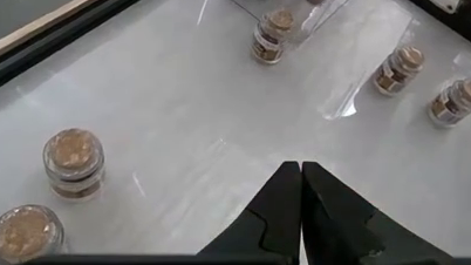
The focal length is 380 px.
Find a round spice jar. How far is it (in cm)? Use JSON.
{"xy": [72, 153], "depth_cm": 26.5}
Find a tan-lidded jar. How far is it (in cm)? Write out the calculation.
Position in the image: (400, 68)
Opposite edges: (379, 90), (417, 49)
Size in the image = √((417 − 379)² + (90 − 49)²) = 56 px
Physical size ≈ 6.6 cm
Depth = focal length × physical size ÷ size in the image = 380 × 6.6 ÷ 56 = 44.8 cm
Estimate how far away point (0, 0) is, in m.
1.382
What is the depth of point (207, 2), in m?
0.474
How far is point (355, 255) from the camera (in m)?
0.060
